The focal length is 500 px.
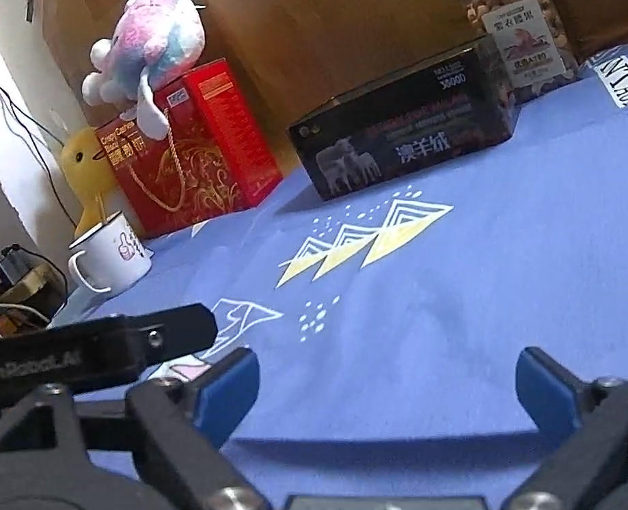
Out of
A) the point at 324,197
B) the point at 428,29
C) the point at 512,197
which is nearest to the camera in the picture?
the point at 512,197

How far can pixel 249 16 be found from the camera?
65.4cm

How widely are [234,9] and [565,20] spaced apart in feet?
1.473

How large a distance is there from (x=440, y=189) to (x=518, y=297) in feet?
0.549

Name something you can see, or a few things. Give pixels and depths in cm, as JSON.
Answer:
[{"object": "box", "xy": [406, 132], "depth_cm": 43.9}]

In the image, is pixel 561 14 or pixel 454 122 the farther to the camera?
pixel 561 14

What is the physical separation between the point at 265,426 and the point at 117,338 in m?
0.117

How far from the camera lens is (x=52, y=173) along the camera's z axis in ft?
3.013

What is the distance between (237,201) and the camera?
0.668 m

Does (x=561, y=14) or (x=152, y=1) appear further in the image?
(x=152, y=1)

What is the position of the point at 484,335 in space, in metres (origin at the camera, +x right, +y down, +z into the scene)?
(0.076, 0.037, 0.217)

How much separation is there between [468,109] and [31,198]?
0.830 m

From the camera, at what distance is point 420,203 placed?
0.373 m

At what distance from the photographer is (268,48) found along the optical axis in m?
0.673

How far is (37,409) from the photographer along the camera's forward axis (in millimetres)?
80

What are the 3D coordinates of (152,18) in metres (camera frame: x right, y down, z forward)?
(-0.218, -0.298, 0.579)

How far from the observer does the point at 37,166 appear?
89.3 centimetres

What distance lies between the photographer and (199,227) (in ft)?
2.193
